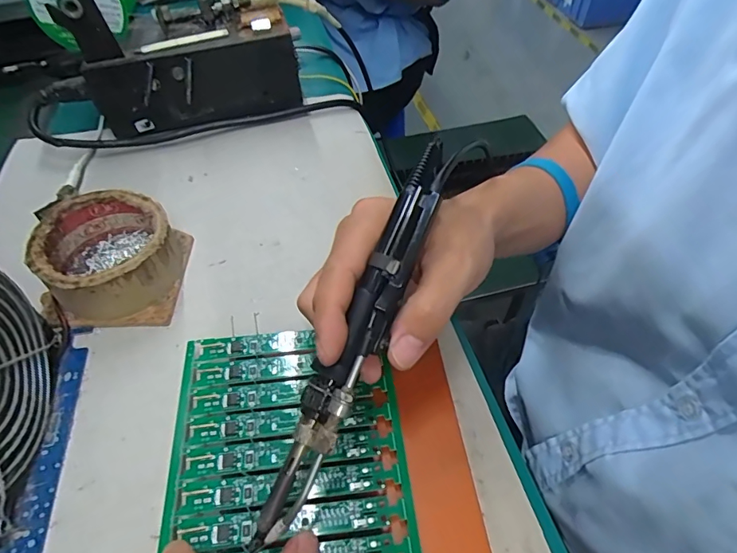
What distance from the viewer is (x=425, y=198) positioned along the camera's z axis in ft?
0.774

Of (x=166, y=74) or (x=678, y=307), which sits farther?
(x=166, y=74)

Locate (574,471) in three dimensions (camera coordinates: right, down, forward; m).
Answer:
(0.134, 0.127, 0.304)

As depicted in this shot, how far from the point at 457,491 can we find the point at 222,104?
37.3 cm

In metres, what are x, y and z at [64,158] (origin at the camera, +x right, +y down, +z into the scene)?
(-0.271, -0.106, 0.416)

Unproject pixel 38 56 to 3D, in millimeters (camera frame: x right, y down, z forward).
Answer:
(-347, -231, 490)

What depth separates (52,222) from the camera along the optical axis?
31.0 cm

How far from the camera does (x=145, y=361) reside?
29.5 centimetres

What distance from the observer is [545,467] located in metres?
0.332

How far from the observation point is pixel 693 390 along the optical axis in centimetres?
24.4

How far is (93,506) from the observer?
24.2cm

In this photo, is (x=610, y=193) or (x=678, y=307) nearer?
(x=678, y=307)

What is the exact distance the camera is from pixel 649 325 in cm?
27.0

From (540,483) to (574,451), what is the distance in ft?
0.146

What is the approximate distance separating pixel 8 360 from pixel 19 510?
0.076 meters

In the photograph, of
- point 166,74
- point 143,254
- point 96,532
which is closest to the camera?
point 96,532

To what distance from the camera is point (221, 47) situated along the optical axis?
0.399m

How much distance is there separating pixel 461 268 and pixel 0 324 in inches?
9.35

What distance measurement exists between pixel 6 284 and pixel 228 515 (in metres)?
0.168

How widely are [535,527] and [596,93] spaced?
0.292m

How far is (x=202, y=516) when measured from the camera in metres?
0.226

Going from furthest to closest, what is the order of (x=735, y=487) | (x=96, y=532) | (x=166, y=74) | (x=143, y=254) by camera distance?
1. (x=166, y=74)
2. (x=143, y=254)
3. (x=96, y=532)
4. (x=735, y=487)

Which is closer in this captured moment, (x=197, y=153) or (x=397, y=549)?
(x=397, y=549)
